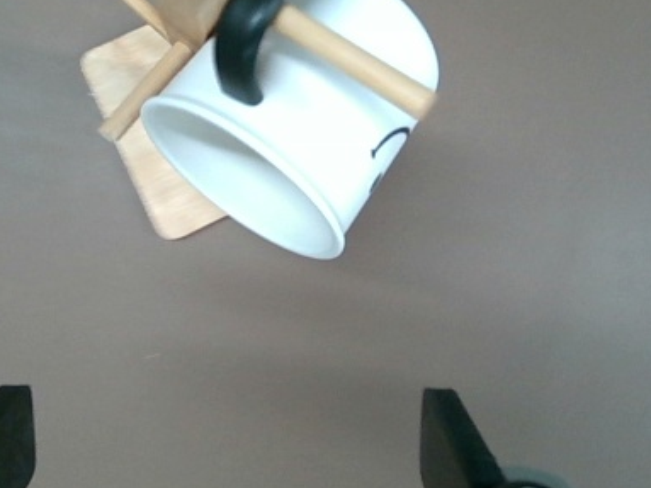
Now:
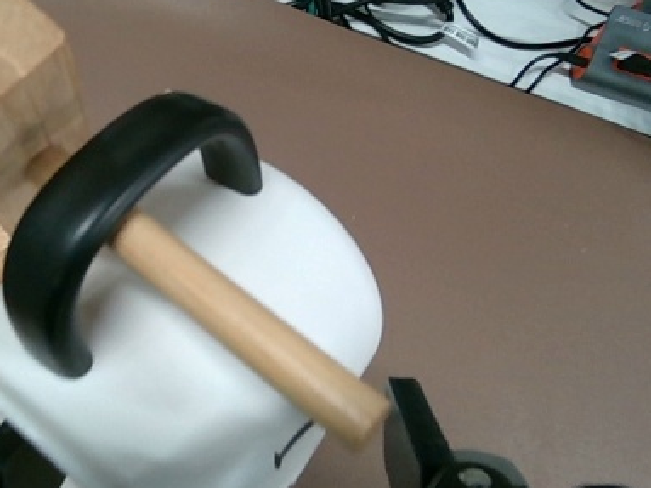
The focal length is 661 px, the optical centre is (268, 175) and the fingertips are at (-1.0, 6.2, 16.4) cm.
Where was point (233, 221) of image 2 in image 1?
[336, 8]
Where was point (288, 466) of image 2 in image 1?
[379, 159]
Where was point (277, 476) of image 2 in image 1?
[373, 164]
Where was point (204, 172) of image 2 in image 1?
out of view
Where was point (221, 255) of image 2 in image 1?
[330, 31]
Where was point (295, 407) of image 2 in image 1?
[388, 106]
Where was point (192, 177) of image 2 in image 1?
out of view
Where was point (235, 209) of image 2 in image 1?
[336, 1]
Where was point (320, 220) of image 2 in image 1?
[394, 4]
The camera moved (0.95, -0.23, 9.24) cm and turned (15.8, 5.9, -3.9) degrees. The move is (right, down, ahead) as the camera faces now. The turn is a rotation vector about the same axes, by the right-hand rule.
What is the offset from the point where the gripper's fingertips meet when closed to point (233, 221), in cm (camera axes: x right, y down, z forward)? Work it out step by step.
Same point in image 1: (336, 8)
Lens distortion: small
Without the rotation = (336, 8) rotated by (-15.8, -5.9, 3.9) degrees = (271, 197)
Shift in x = 271 - 233 = 38 px
Pixels from centre = 271 - 268 = 3 px
Depth = (focal length * move right - pixels from centre * move ahead) / shift = (661 * 0.95 - 3 * 9.24) / 38 = (627.95 - 27.72) / 38 = 600.23 / 38 = 15.8 cm
Right of the camera = (x - centre x) * depth / focal length = (233 - 268) * 15.8 / 661 = -0.8 cm
Down from the camera = (y - centre y) * depth / focal length = (221 - 175) * 15.8 / 661 = 1.1 cm
From the fingertips = (right, down, depth) - fingertips = (-0.8, 1.1, 15.8) - (-1.0, 6.2, 16.4) = (0.2, -5.1, -0.6) cm
Is that point where the fingertips would close? no
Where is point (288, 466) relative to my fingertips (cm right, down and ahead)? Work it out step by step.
Same point in image 1: (379, 159)
Lens distortion: small
Without the rotation = (379, 159) rotated by (-15.8, -5.9, 3.9) degrees = (307, 350)
Shift in y = 350 - 466 = -116 px
Pixels from centre = 350 - 175 = 175 px
Depth = (focal length * move down - pixels from centre * move ahead) / shift = (661 * (-0.23) - 175 * 9.24) / (-116) = (-152.03 - 1617) / (-116) = -1769.03 / (-116) = 15.3 cm
Right of the camera = (x - centre x) * depth / focal length = (288 - 268) * 15.3 / 661 = 0.5 cm
Down from the camera = (y - centre y) * depth / focal length = (466 - 175) * 15.3 / 661 = 6.7 cm
From the fingertips = (right, down, depth) - fingertips = (0.5, 6.7, 15.3) - (-1.0, 6.2, 16.4) = (1.5, 0.5, -1.1) cm
Is that point where the fingertips would close? yes
